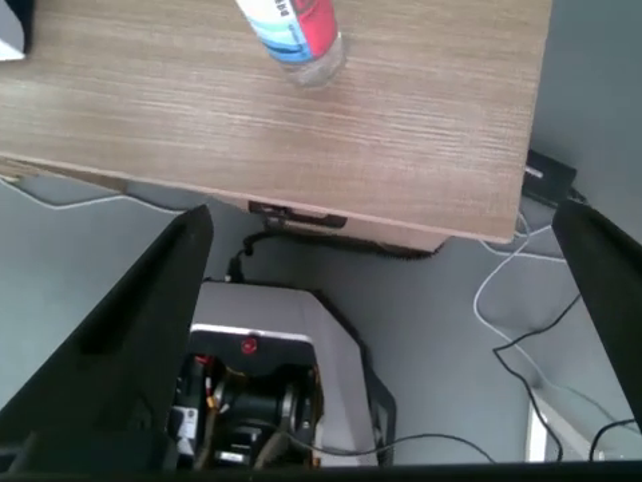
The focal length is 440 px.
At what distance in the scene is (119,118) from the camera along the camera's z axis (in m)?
0.380

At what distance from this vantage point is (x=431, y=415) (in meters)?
0.993

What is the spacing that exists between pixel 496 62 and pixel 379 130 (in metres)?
0.099

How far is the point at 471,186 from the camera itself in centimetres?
30.6

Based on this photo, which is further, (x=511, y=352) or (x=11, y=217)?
(x=11, y=217)

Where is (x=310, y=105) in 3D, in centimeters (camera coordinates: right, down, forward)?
(-0.8, -10.7, 34.2)

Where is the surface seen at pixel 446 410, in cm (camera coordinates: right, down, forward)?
(28.8, 39.0, 98.9)

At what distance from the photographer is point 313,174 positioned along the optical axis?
1.099 ft

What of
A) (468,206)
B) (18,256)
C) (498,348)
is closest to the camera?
(468,206)

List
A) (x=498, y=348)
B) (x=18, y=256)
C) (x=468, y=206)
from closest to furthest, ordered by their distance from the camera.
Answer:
(x=468, y=206) < (x=498, y=348) < (x=18, y=256)

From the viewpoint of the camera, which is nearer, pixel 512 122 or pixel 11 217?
pixel 512 122

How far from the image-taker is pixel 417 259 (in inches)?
40.61

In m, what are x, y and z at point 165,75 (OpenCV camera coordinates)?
(-0.131, -0.140, 0.375)

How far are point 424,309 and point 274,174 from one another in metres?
0.760

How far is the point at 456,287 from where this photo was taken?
1.003 m

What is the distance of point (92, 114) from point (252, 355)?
61.0 cm

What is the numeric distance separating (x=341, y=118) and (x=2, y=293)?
4.201 feet

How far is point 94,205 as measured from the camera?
120.2 centimetres

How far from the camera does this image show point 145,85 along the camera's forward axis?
378 millimetres

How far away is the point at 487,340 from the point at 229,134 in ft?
2.755

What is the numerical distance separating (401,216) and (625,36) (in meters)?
1.007

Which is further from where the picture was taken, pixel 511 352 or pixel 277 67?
pixel 511 352

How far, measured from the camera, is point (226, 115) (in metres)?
0.358
